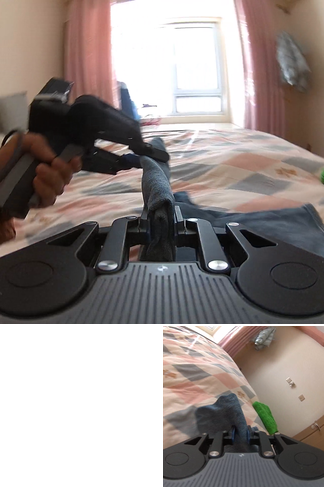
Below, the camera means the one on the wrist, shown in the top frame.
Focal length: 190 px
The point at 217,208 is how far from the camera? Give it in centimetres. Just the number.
39.4

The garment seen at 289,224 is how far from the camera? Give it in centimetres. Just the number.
24.8

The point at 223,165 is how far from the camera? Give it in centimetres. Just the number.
62.0

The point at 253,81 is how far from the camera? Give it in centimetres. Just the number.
167.2

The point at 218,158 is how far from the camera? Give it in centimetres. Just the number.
67.4

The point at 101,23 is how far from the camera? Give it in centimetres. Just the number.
171.9

